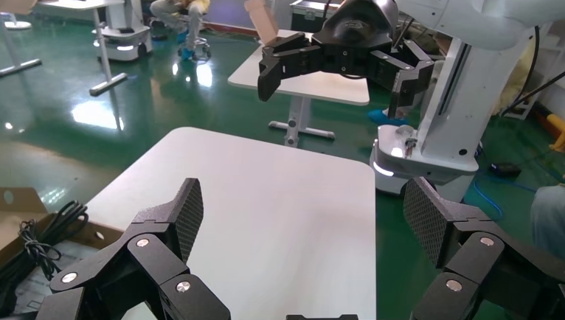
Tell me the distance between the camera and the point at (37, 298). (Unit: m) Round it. The depth is 0.5 m.
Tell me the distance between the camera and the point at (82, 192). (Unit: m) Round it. The depth is 1.9 m.
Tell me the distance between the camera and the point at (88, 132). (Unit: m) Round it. The depth is 2.4 m.
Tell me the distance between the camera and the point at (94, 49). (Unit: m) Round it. The depth is 4.0 m.
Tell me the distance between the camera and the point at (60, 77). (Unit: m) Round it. The depth is 3.2 m.
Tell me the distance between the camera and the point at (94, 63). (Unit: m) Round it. The depth is 3.7 m.
